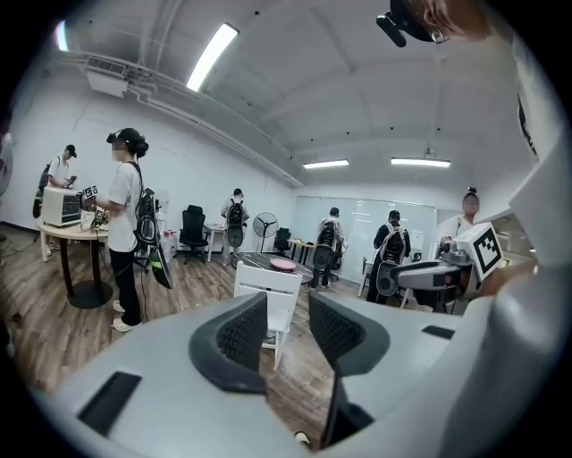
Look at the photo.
Work out whether the point at (193,241) or the point at (301,132) is the more distant one. Reply in plain English.
Answer: Between the point at (193,241) and the point at (301,132), the more distant from the lens is the point at (301,132).
What distance separates the point at (184,126) from the camera? No need to be exact. Reply in plain English.
Answer: Seen from the camera, the point at (184,126) lies at a depth of 2.1 m.
Find the real distance, not the image one, between the point at (193,241) and the point at (331,345). No need to be exact. Reply in plain English.
Answer: Between the point at (193,241) and the point at (331,345), the distance is 2.9 m.
